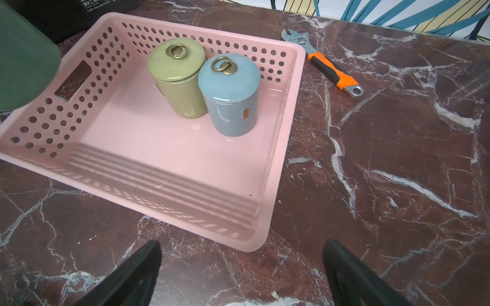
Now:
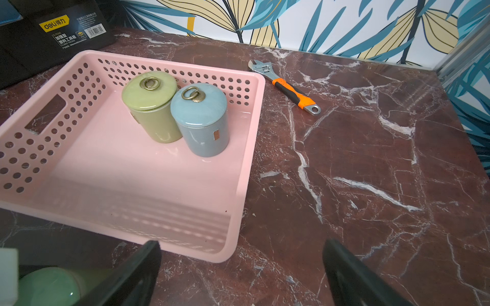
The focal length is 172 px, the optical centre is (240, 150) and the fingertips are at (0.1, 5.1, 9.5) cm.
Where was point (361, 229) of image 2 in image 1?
[400, 230]
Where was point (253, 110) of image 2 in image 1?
[290, 87]
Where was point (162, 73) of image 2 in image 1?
[189, 40]
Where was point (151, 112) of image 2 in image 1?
[177, 84]
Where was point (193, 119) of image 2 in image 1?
[222, 94]
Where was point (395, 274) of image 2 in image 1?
[436, 283]
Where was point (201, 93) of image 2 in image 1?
[233, 64]
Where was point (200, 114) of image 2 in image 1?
[230, 89]
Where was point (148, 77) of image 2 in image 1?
[175, 44]
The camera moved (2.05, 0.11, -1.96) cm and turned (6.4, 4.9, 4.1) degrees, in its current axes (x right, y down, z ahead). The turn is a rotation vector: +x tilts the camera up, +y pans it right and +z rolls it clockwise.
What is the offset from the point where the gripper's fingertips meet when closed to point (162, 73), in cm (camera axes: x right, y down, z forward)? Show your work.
Match in image 1: (189, 40)
Lens distortion: small
With the camera's turn undone = (189, 40) rotated by (-6.4, -4.9, -4.1) degrees = (169, 67)
Parallax in x = 169 - 162 = 7 px, too small to triangulate
Estimated depth: about 27.0 cm
Right of the camera: about -12.2 cm
Down from the camera: about -11.2 cm
Offset = (right, down, depth) - fingertips = (-12.2, -11.2, 27.0) - (0.1, 5.1, 9.5) = (-12.3, -16.3, 17.5) cm
Between the fingers? no
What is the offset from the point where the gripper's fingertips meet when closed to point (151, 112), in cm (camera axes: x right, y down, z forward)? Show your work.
Match in image 1: (177, 84)
Lens distortion: small
With the camera's turn undone = (177, 84) rotated by (-6.4, -4.9, -4.1) degrees = (158, 108)
Parallax in x = 158 - 151 = 7 px, too small to triangulate
Estimated depth: about 24.7 cm
Right of the camera: about -12.8 cm
Down from the camera: about -5.1 cm
Offset = (right, down, depth) - fingertips = (-12.8, -5.1, 24.7) - (0.1, 5.1, 9.5) = (-12.9, -10.2, 15.2) cm
Between the fingers? no
